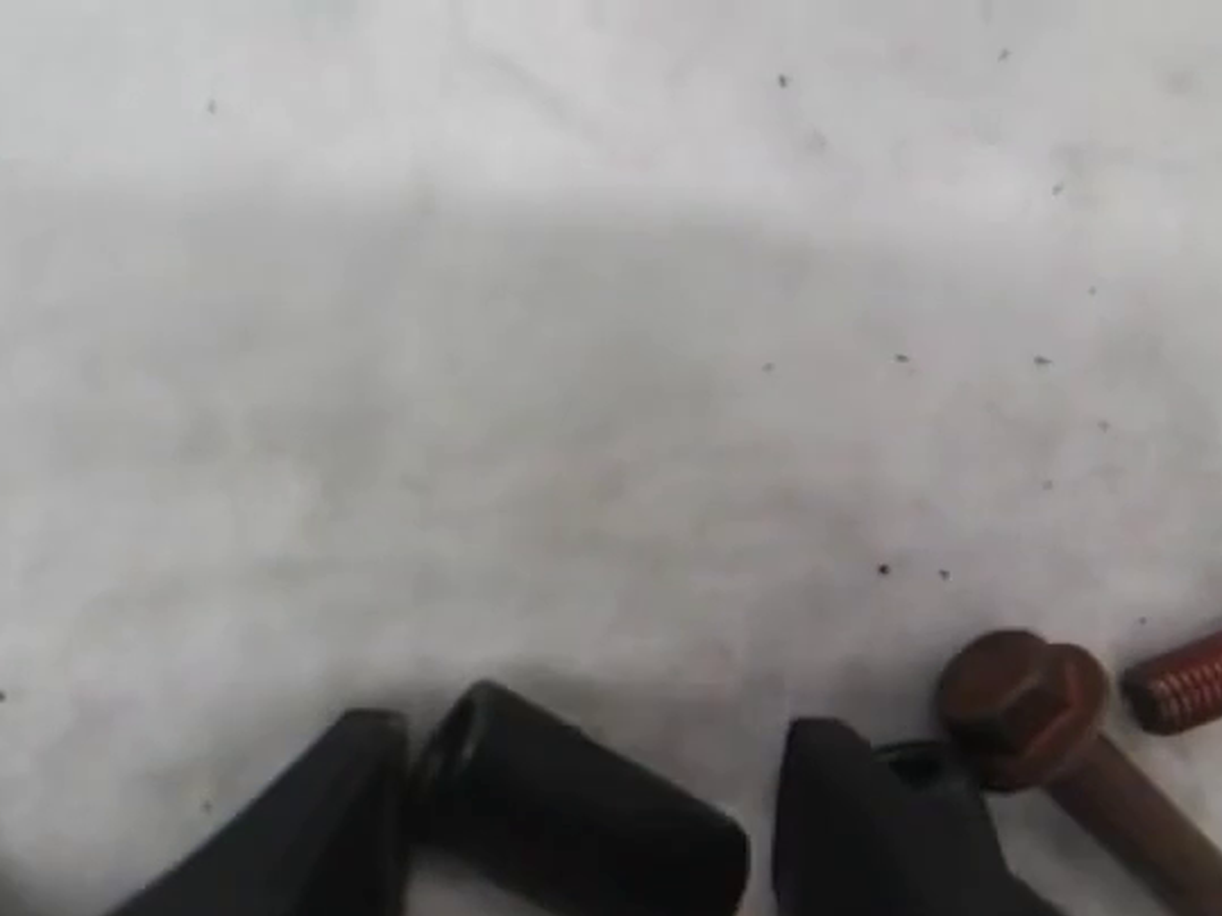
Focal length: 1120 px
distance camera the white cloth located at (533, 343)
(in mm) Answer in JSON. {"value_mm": 122}
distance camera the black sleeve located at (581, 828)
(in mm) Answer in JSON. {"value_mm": 110}
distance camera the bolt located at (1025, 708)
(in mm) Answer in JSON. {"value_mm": 122}
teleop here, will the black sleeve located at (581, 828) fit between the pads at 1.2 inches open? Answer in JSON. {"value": true}
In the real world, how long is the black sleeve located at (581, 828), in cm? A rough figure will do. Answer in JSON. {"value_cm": 4}
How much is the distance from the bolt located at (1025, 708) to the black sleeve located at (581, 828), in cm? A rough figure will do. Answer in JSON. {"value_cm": 5}
